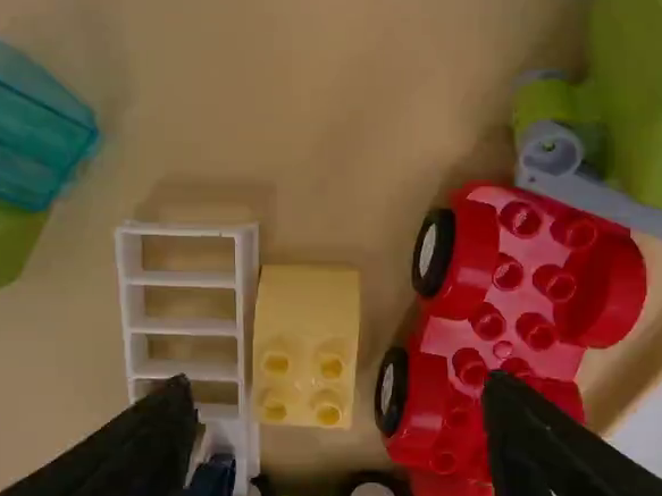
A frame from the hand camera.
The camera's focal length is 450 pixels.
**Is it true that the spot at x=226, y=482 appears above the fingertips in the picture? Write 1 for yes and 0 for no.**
0

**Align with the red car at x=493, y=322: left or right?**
Right

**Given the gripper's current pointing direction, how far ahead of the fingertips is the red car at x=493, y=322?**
3.8 centimetres

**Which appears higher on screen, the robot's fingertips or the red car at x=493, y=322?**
The red car at x=493, y=322

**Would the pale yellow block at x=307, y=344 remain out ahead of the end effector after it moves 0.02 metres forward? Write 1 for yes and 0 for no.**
1

